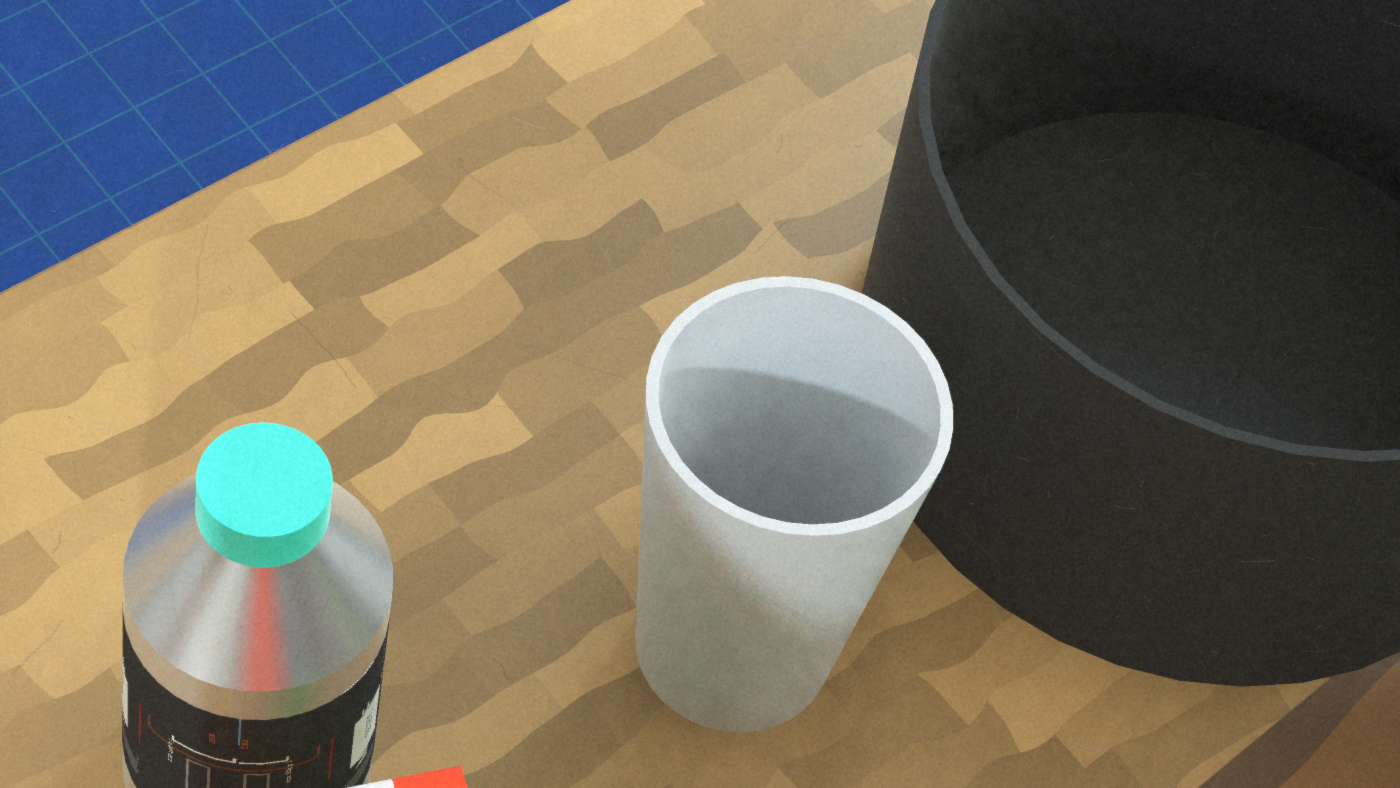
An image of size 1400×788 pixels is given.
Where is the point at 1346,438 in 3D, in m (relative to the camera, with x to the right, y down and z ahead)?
(0.180, 0.012, 1.005)

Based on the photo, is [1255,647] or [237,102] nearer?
[1255,647]

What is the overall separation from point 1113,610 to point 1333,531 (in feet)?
0.23

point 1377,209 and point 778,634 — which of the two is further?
point 1377,209

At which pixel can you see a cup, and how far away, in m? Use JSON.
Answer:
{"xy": [784, 447], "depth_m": 0.918}

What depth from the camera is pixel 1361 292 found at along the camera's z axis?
103.5 centimetres

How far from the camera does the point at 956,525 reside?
956 mm

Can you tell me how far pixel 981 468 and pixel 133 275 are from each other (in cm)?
24.0

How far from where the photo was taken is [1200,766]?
3.101ft

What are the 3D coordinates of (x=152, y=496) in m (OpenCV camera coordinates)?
(-0.144, 0.027, 0.949)

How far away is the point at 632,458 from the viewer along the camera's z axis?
976mm

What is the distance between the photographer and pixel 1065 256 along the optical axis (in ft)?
3.37

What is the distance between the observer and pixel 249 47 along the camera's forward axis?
2163mm

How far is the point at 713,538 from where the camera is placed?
84.6 centimetres

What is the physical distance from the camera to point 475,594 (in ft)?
3.10

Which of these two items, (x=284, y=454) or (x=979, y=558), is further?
(x=979, y=558)

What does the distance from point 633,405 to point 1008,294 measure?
0.14 m

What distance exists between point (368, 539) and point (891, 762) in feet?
0.57
